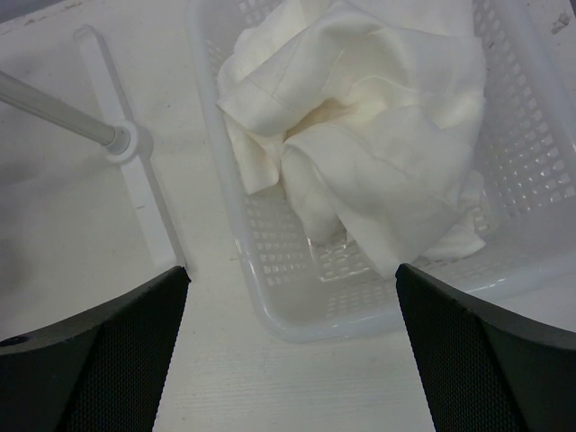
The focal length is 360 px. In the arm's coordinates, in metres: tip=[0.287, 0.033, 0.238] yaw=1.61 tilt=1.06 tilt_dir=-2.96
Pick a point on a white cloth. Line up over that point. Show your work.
White cloth: pixel (351, 101)
Going straight down, the gripper lands at: (347, 275)
Gap right in the picture ≈ 0.016 m
Gap up in the picture ≈ 0.146 m
Picture right, in the arm's axes = (cos(yaw), sin(yaw)) = (cos(1.61), sin(1.61)) = (-0.039, 0.999)
Picture up, in the arm's axes = (-sin(yaw), cos(yaw)) = (-0.999, -0.039)
Move = gap right * picture right + gap up * picture up = 0.016 * (-0.039, 0.999) + 0.146 * (-0.999, -0.039) = (-0.146, 0.010) m
New position = tip + move = (0.287, 0.033) + (-0.146, 0.010) = (0.141, 0.043) m
Distance to move = sqrt((-0.146)^2 + 0.010^2) = 0.146 m
Already lined up (within 0.02 m)? 0.146 >= 0.02, so no
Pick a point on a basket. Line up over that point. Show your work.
Basket: pixel (312, 292)
Going straight down, the gripper lands at: (347, 275)
Gap right in the picture ≈ -0.030 m
Gap up in the picture ≈ -0.017 m
Picture right, in the arm's axes = (cos(yaw), sin(yaw)) = (cos(1.61), sin(1.61)) = (-0.039, 0.999)
Picture up, in the arm's axes = (-sin(yaw), cos(yaw)) = (-0.999, -0.039)
Move = gap right * picture right + gap up * picture up = -0.030 * (-0.039, 0.999) + (-0.017) * (-0.999, -0.039) = (0.018, -0.029) m
New position = tip + move = (0.287, 0.033) + (0.018, -0.029) = (0.305, 0.004) m
Distance to move = sqrt(0.018^2 + (-0.029)^2) = 0.034 m
Already lined up (within 0.02 m)? 0.034 >= 0.02, so no
